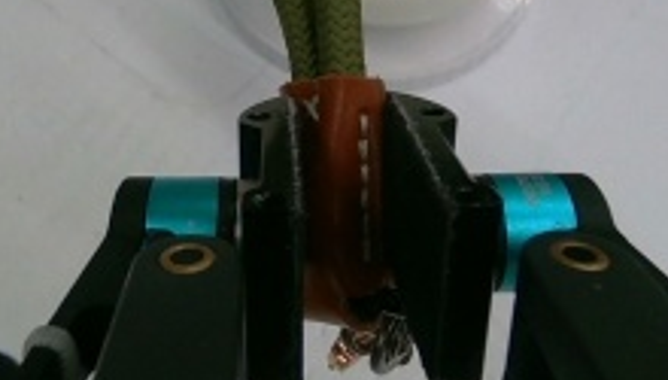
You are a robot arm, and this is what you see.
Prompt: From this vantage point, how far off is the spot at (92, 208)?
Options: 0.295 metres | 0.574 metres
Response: 0.295 metres

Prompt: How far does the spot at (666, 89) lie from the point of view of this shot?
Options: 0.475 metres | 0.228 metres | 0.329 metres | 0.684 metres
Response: 0.329 metres

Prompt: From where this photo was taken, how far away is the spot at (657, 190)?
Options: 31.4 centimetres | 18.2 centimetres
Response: 31.4 centimetres

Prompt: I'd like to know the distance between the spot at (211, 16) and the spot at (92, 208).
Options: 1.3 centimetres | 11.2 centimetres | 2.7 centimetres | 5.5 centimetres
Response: 11.2 centimetres

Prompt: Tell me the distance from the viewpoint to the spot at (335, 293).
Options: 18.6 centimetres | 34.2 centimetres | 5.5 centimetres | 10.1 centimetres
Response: 10.1 centimetres

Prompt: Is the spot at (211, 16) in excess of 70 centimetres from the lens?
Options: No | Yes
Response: No

